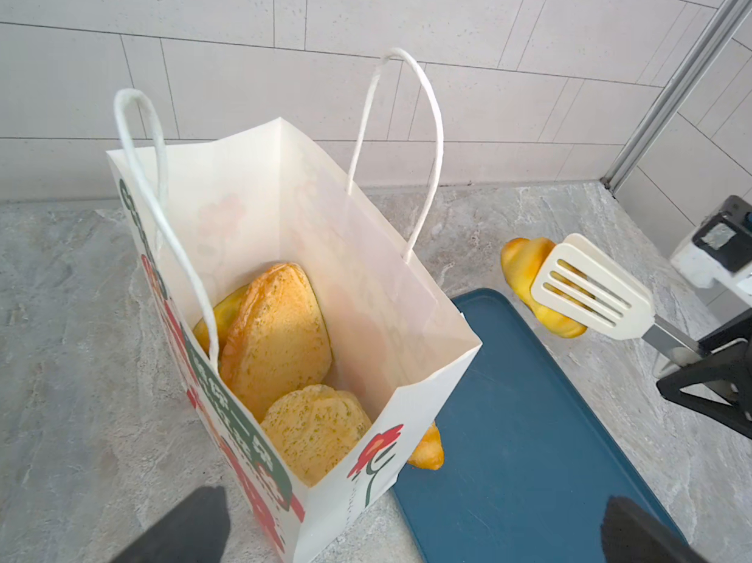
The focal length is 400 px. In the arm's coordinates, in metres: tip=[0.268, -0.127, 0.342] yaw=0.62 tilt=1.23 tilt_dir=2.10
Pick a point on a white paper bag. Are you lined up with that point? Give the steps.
White paper bag: at (248, 200)
Where the gripper would land if lowered straight down: below the picture
Offset right in the picture ≈ -0.099 m
Offset up in the picture ≈ 0.225 m
Picture right, in the arm's axes = (cos(yaw), sin(yaw)) = (cos(0.62), sin(0.62)) = (0.814, 0.581)
Picture up, in the arm's axes = (-sin(yaw), cos(yaw)) = (-0.581, 0.814)
Move = offset right * picture right + offset up * picture up = -0.099 * (0.814, 0.581) + 0.225 * (-0.581, 0.814) = (-0.211, 0.126) m
Target = tip + move = (0.268, -0.127) + (-0.211, 0.126) = (0.057, -0.001) m
Length of the move = sqrt((-0.211)^2 + 0.126^2) = 0.246 m
Lined up (within 0.02 m)? 0.246 >= 0.02, so no
